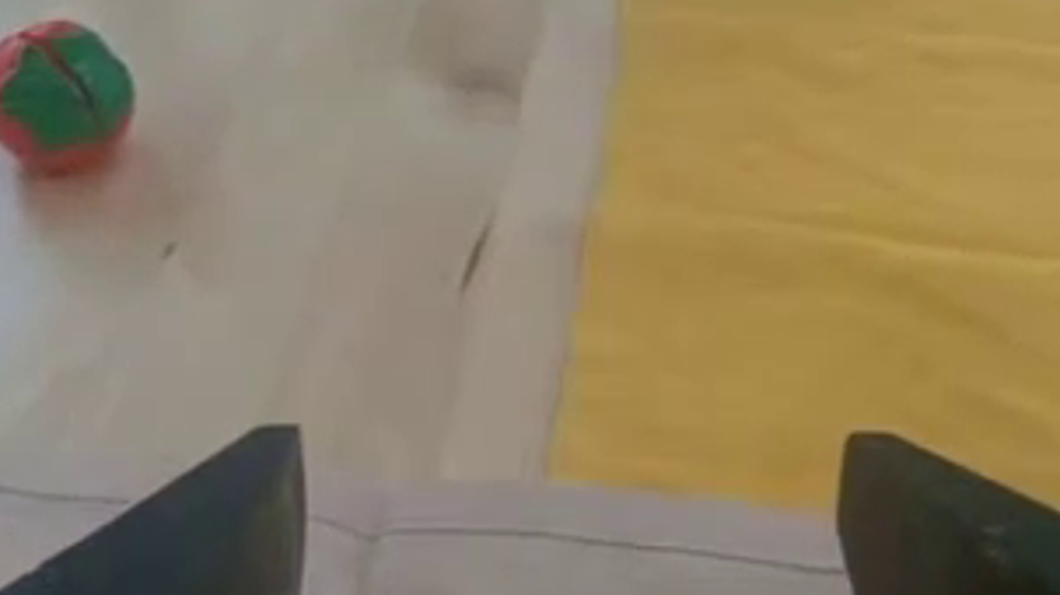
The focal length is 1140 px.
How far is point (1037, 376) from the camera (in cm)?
28.3
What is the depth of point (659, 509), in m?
0.255
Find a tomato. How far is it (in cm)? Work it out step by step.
Position in the image: (50, 92)
Edges: (0, 41), (112, 152)
Size in the image = sqrt((112 - 0)^2 + (152 - 41)^2) = 158 px
Real size: about 4.4 cm
Depth = focal length * real size / size in the image = 1140 * 4.4 / 158 = 31.7 cm
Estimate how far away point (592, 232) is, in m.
0.326
